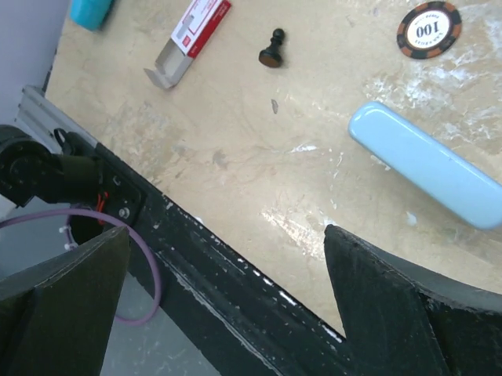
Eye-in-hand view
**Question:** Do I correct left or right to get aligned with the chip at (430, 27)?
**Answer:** right

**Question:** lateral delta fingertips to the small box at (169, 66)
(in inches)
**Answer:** left 2.6 inches

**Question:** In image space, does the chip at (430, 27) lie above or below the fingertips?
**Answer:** above

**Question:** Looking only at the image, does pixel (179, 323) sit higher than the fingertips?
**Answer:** no

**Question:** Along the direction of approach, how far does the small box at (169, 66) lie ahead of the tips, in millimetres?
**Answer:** 295 millimetres

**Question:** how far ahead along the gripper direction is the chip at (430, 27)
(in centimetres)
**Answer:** 16.6 centimetres

